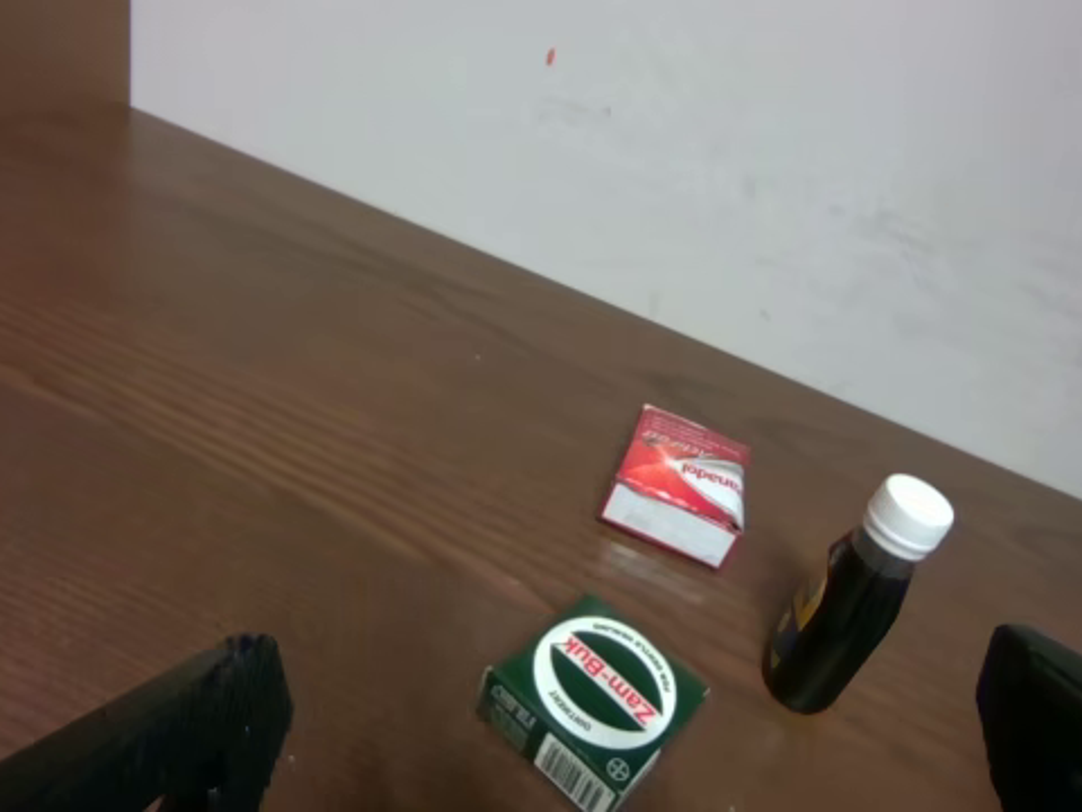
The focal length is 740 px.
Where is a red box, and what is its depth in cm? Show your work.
Pixel: (672, 504)
Edges: (623, 462), (742, 511)
Apparent span = √((742 − 623)² + (511 − 462)²) = 129 px
Physical span ≈ 6.5 cm
Distance = focal length × physical span ÷ apparent span = 740 × 6.5 ÷ 129 = 37.3 cm
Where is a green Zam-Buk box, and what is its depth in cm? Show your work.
Pixel: (589, 700)
Edges: (532, 645), (655, 759)
Apparent span = √((655 − 532)² + (759 − 645)²) = 168 px
Physical span ≈ 5.8 cm
Distance = focal length × physical span ÷ apparent span = 740 × 5.8 ÷ 168 = 25.5 cm
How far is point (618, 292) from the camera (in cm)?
60.5
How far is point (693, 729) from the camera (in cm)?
29.6
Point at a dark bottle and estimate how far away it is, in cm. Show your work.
Pixel: (839, 619)
Edges: (826, 572), (893, 622)
Apparent span = √((893 − 826)² + (622 − 572)²) = 84 px
Physical span ≈ 3.3 cm
Distance = focal length × physical span ÷ apparent span = 740 × 3.3 ÷ 84 = 29.1 cm
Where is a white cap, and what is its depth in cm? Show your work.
Pixel: (909, 510)
Edges: (874, 494), (938, 540)
Apparent span = √((938 − 874)² + (540 − 494)²) = 79 px
Physical span ≈ 2.9 cm
Distance = focal length × physical span ÷ apparent span = 740 × 2.9 ÷ 79 = 27.2 cm
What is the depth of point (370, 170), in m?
0.605
